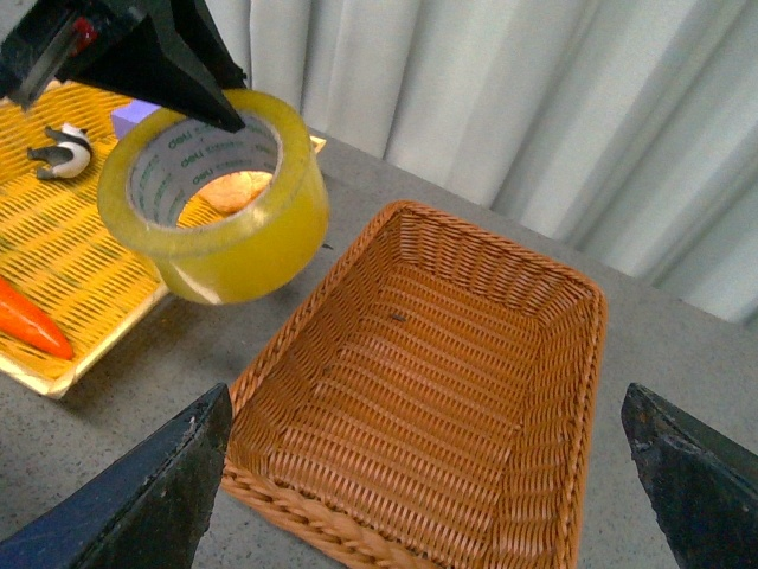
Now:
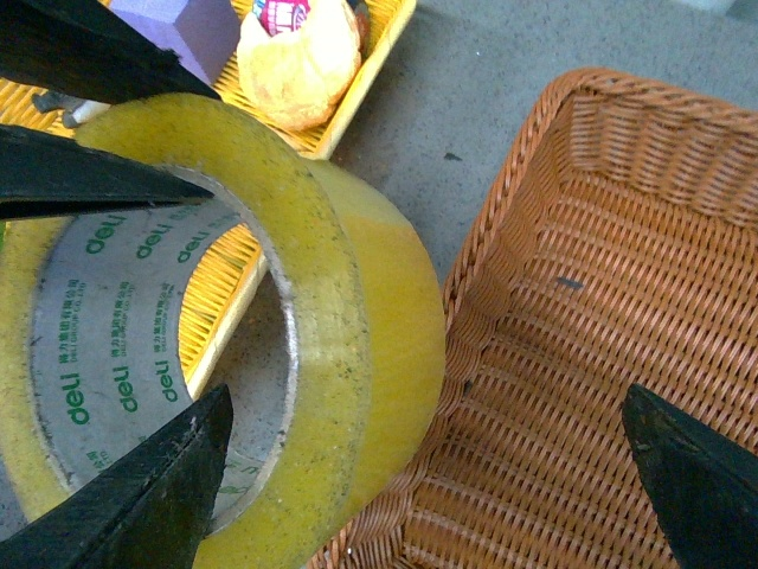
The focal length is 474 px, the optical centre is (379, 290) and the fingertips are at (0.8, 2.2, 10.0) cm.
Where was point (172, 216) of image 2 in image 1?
[208, 148]
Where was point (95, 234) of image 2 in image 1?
[176, 138]
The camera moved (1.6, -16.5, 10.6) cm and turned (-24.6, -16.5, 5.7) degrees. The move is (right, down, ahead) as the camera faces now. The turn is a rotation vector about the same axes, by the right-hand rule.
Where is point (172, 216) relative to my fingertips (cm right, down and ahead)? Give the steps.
In image 1: (208, 148)
Lens distortion: small
Without the rotation = (208, 148) rotated by (24.6, 16.5, -5.7) degrees = (303, -87)
Parallax in y = -87 - 216 = -303 px
Pixels from centre = -87 - 290 = -377 px
Depth = (focal length * move down - pixels from centre * move ahead) / parallax = (474 * (-16.5) - (-377) * 10.6) / (-303) = (-7821 - (-3996.2)) / (-303) = -3824.8 / (-303) = 12.6 cm
Right of the camera = (x - centre x) * depth / focal length = (172 - 379) * 12.6 / 474 = -5.5 cm
Down from the camera = (y - centre y) * depth / focal length = (216 - 290) * 12.6 / 474 = -2.0 cm
Offset = (right, down, depth) - fingertips = (-5.5, -2.0, 12.6) - (0.8, 2.2, 10.0) = (-6.3, -4.2, 2.6) cm
If I closed now, would that point be between the fingertips? no
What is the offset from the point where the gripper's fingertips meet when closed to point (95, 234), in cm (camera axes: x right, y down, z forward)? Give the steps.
In image 1: (176, 138)
Lens distortion: small
Without the rotation = (176, 138) rotated by (24.6, 16.5, -5.7) degrees = (267, -91)
Parallax in y = -91 - 234 = -325 px
Pixels from centre = -91 - 290 = -381 px
Depth = (focal length * move down - pixels from centre * move ahead) / parallax = (474 * (-16.5) - (-381) * 10.6) / (-325) = (-7821 - (-4038.6)) / (-325) = -3782.4 / (-325) = 11.6 cm
Right of the camera: about -7.1 cm
Down from the camera: about -1.4 cm
Offset = (right, down, depth) - fingertips = (-7.1, -1.4, 11.6) - (0.8, 2.2, 10.0) = (-7.9, -3.6, 1.6) cm
If I closed now, would that point be between the fingertips? no
